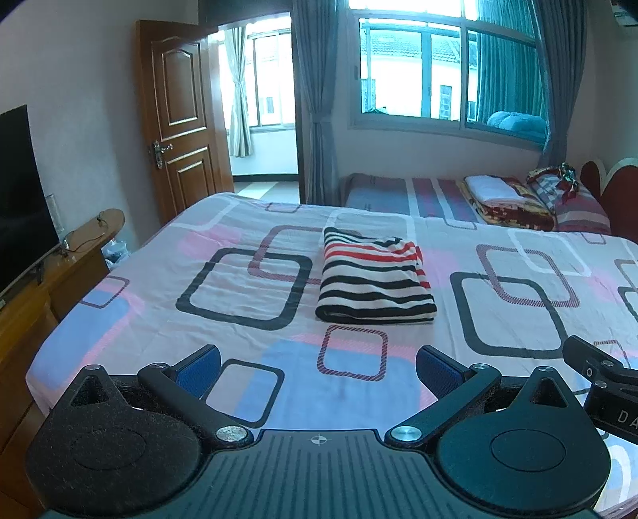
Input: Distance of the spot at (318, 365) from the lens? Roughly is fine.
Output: 45 centimeters.
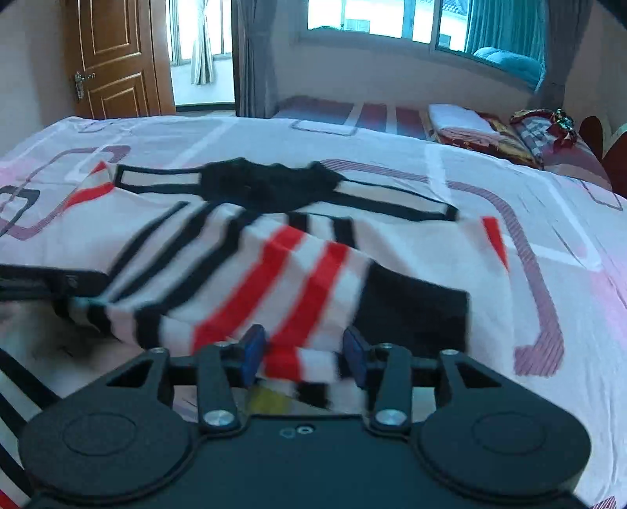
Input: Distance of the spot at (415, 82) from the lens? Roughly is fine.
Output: 142 centimeters.
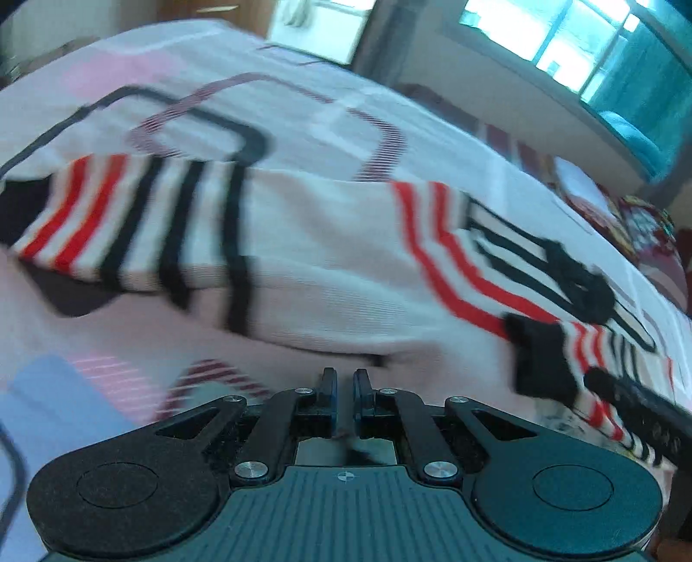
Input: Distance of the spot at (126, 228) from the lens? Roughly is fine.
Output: 17 centimeters.
